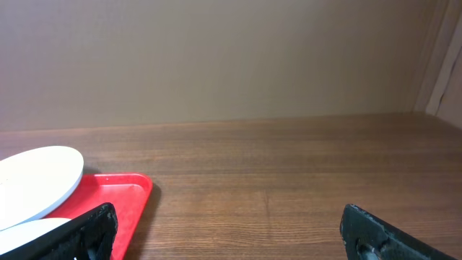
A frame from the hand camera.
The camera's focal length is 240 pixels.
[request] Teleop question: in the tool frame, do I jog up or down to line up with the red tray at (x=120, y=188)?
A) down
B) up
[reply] A)
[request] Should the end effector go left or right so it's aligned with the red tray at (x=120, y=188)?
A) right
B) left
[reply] B)
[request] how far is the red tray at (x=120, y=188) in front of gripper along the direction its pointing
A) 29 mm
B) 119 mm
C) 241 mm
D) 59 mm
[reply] C)
